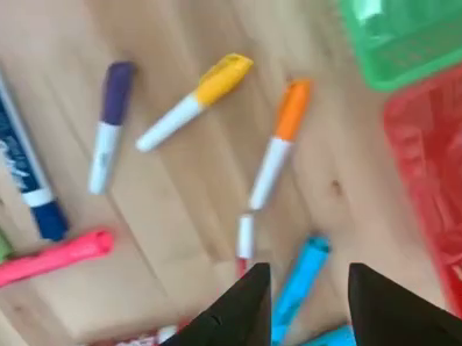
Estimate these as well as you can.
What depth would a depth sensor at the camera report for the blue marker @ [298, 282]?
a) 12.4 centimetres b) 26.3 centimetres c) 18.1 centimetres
b) 26.3 centimetres
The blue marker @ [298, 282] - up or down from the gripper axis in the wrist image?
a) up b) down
b) down
